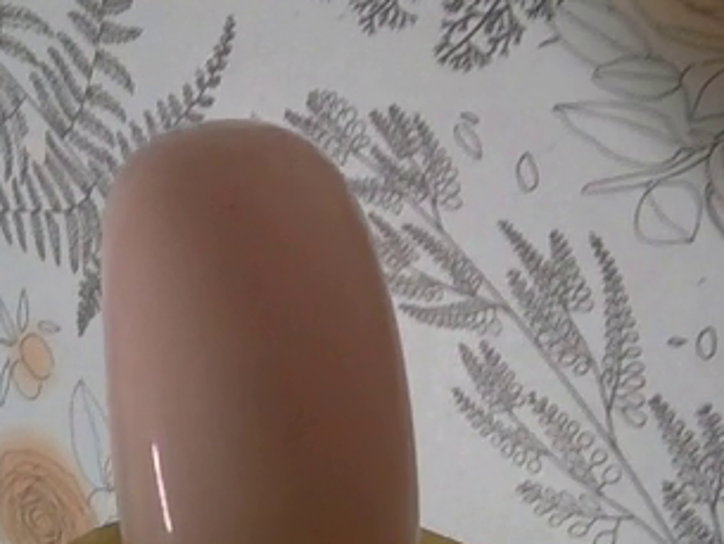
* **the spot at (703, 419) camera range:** 14.0 cm
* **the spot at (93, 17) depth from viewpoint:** 17.3 cm
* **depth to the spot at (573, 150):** 13.9 cm
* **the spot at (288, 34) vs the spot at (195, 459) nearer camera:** the spot at (195, 459)
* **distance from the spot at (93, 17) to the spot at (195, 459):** 13.7 cm
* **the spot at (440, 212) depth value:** 15.1 cm
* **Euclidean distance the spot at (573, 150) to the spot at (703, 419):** 4.3 cm
